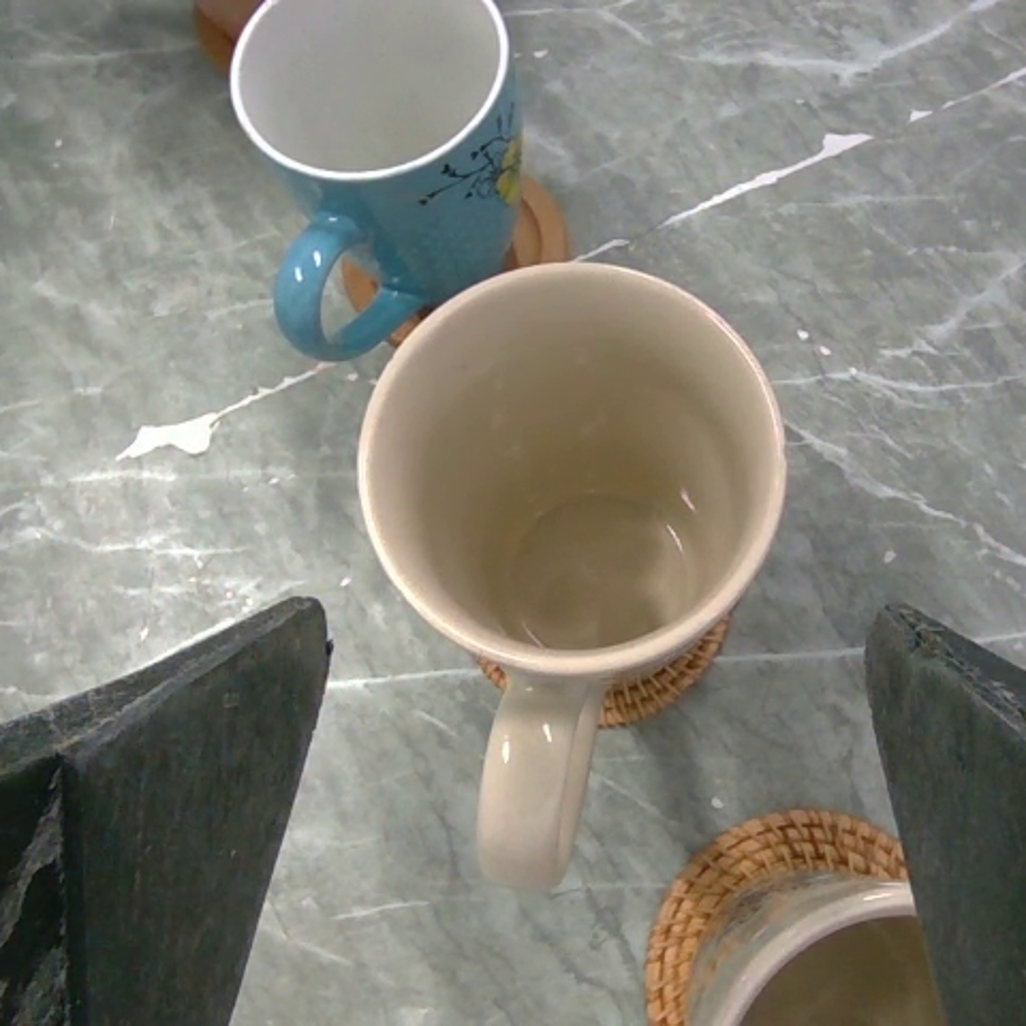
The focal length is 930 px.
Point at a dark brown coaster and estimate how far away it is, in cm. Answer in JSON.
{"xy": [541, 234], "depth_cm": 37.4}
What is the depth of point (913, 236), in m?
0.378
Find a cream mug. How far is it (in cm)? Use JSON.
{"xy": [571, 426], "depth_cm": 27.0}
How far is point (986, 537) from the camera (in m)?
0.343
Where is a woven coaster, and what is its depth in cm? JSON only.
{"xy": [804, 838], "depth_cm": 31.0}
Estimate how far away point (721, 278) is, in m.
0.373
